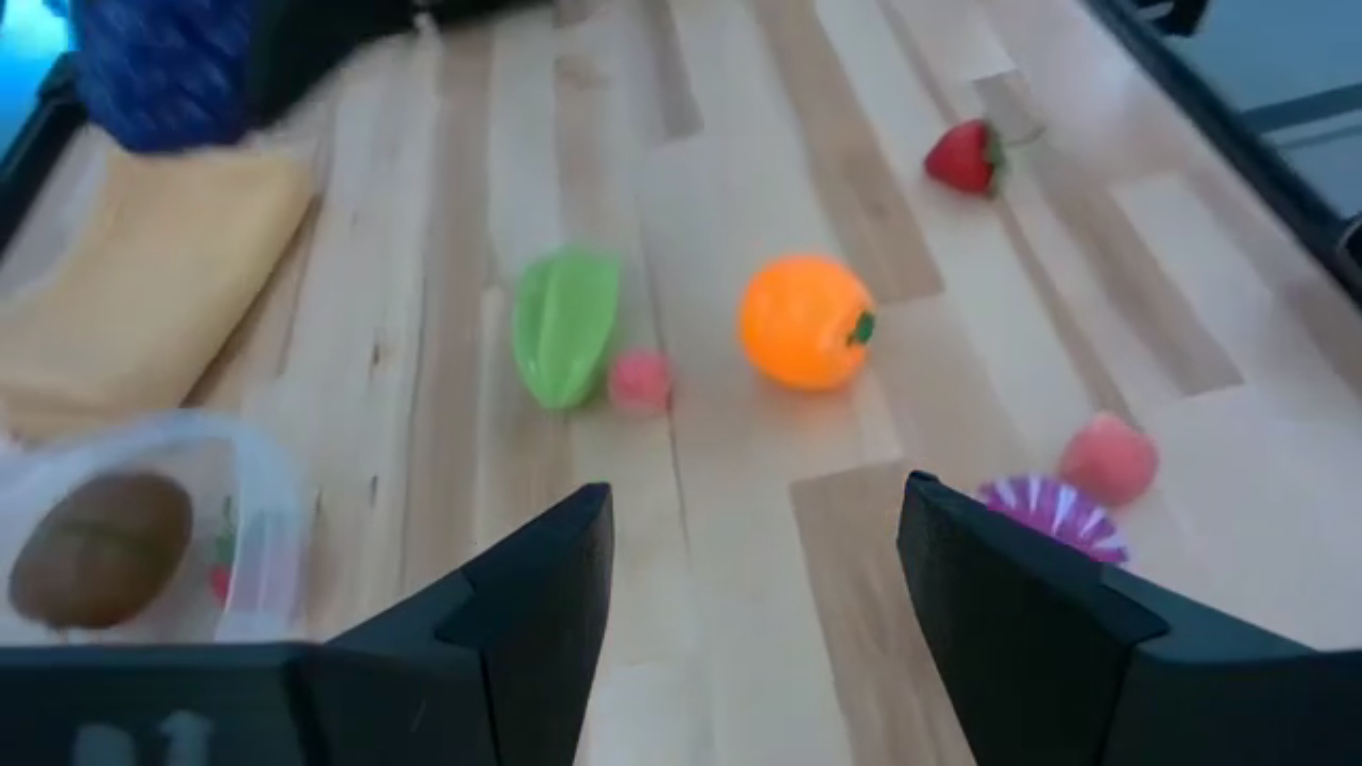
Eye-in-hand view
Suppose a robot must pull the red toy strawberry seen at (x=962, y=162), not push it, so it lines up with the image centre. Which side of the red toy strawberry seen at (x=962, y=162) should the gripper hold, right or left?
1) right 2) left
2
If this image were projected onto a thin translucent screen, which side of the red toy strawberry seen at (x=962, y=162) would the brown kiwi seem to be on, left or right, to someone standing beside the projector?
1) right 2) left
2
With columns numbered from the right edge, is the column shift that would bring the brown kiwi to the centre negative or positive?
1) negative 2) positive
1
